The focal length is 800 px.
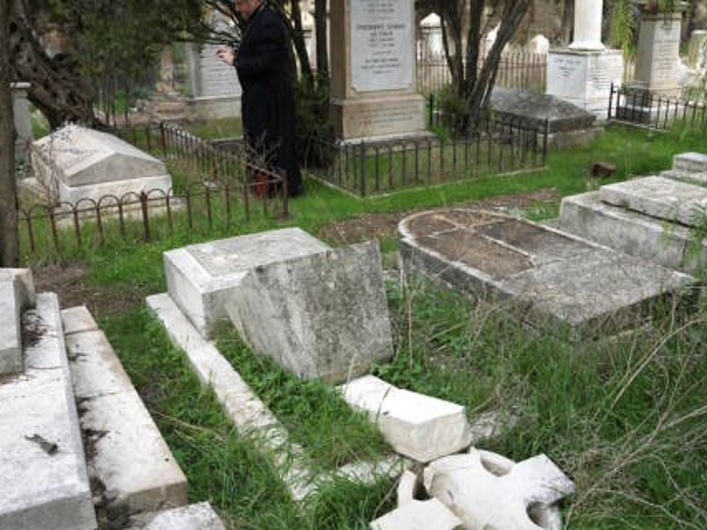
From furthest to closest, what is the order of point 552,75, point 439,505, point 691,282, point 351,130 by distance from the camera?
1. point 552,75
2. point 351,130
3. point 691,282
4. point 439,505

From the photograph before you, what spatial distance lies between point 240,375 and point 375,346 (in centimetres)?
62

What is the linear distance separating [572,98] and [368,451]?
10.2m

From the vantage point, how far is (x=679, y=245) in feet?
15.4

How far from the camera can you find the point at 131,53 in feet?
26.9

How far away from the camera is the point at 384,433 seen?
2.95 m

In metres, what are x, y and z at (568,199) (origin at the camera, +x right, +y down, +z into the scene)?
(1.54, -0.47, 5.63)

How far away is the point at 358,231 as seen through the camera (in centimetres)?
654

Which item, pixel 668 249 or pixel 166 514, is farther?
pixel 668 249

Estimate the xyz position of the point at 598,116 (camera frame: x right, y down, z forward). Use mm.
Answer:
(3648, -2208, 11709)

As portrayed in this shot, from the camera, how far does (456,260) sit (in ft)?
14.3

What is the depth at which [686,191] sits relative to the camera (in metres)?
5.16

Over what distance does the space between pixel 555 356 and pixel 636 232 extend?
6.36ft

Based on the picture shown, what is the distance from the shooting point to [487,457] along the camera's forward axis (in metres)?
2.79

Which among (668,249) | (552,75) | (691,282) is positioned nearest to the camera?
(691,282)

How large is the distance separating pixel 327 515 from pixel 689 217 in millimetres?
3081

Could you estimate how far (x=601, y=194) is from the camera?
542 cm

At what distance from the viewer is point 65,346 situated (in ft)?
11.6

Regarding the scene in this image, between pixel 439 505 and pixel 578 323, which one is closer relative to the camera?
pixel 439 505

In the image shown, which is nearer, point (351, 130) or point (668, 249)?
point (668, 249)

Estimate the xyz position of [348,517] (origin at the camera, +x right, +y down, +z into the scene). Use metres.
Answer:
(-0.02, 0.85, 2.69)

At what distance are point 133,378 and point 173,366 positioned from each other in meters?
0.19

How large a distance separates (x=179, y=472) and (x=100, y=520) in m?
0.30
